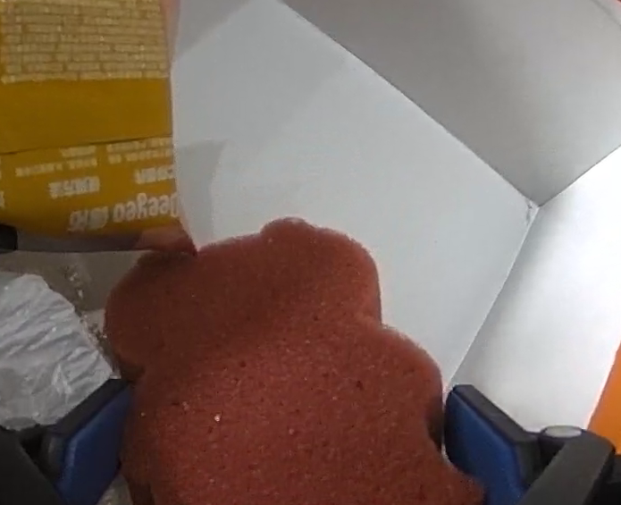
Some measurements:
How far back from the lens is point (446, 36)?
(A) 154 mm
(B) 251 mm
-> B
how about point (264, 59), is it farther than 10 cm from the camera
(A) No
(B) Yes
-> B
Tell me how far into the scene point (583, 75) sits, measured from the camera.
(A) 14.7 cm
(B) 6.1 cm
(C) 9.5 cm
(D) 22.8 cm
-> D
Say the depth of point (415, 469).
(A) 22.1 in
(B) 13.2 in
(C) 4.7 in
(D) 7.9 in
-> C
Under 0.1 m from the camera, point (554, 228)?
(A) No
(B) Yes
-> A
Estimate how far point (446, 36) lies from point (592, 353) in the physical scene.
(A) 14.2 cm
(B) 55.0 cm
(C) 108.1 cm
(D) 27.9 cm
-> A
